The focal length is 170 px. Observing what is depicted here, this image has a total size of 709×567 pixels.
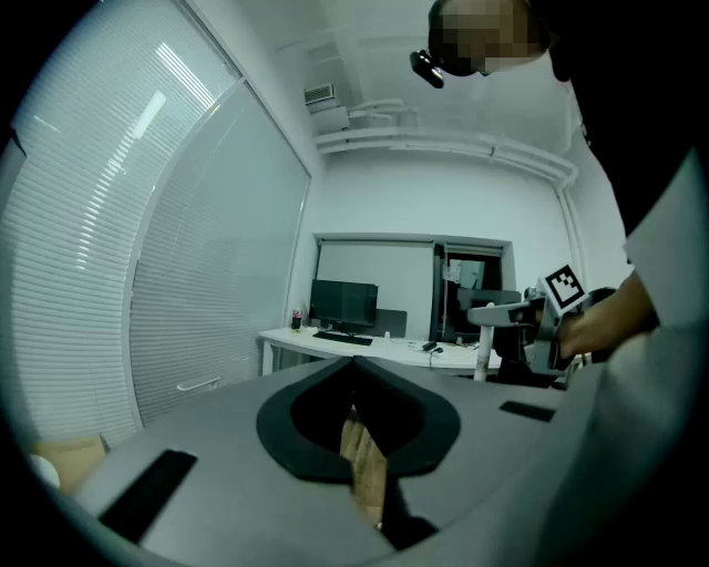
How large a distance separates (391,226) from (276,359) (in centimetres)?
164.0

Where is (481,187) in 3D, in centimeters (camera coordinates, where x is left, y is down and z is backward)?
(-146.0, -104.5, -145.9)

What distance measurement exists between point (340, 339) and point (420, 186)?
5.677ft

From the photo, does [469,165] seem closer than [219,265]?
No

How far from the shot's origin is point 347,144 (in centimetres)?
156.3

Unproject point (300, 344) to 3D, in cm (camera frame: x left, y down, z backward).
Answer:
(31.9, 40.6, -98.2)

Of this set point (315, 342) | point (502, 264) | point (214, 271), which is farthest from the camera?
point (502, 264)

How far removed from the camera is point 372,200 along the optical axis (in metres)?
1.69

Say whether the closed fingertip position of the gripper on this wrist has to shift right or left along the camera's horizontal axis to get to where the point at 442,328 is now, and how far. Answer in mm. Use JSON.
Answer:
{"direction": "right", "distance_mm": 911}

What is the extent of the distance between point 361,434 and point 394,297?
1.24m

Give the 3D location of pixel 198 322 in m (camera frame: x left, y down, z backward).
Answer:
(0.792, 0.222, -0.673)

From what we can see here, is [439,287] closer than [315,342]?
No

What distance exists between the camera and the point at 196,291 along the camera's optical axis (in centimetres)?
66.1

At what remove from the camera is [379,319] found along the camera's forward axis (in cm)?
141.7

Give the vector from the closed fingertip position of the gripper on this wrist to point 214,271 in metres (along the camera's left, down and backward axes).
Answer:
(0.756, -0.099, -0.650)

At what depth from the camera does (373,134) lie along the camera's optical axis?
1386mm

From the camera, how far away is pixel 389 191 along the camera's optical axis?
5.496 ft

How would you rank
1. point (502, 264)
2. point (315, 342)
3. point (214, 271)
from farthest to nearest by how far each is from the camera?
point (502, 264)
point (315, 342)
point (214, 271)

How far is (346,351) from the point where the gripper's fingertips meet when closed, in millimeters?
896

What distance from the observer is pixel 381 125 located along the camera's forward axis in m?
1.51

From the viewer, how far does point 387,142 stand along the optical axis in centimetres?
146.6

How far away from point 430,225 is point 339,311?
1206 millimetres

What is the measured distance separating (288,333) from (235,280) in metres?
0.54

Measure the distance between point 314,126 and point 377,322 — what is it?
86.58 inches

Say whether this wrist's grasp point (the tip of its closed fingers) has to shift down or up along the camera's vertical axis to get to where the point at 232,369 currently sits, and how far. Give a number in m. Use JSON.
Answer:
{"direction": "down", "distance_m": 0.524}

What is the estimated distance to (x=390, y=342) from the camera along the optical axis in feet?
4.00

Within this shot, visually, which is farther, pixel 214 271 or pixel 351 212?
pixel 351 212
